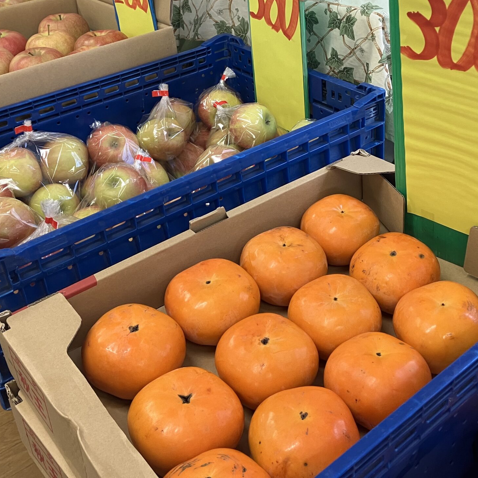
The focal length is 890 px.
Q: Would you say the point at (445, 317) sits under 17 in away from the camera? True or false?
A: False
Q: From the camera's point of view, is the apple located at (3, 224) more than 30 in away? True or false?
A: True
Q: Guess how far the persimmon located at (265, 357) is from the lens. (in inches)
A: About 31.6 in
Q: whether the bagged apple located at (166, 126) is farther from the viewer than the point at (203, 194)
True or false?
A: True
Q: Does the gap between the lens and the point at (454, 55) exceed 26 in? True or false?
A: True
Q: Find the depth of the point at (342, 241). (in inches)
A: About 37.2 in
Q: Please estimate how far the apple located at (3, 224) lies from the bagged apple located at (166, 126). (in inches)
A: About 10.6 in
